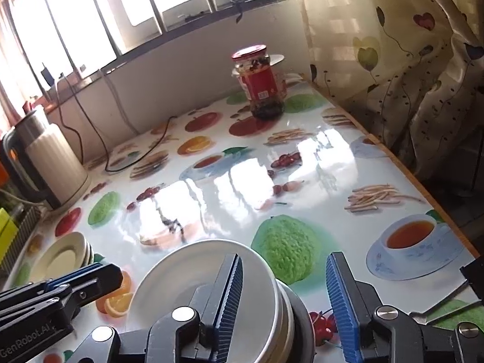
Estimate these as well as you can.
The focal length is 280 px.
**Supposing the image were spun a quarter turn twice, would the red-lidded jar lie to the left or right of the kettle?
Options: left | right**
left

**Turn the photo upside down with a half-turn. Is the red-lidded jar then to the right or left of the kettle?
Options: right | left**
left

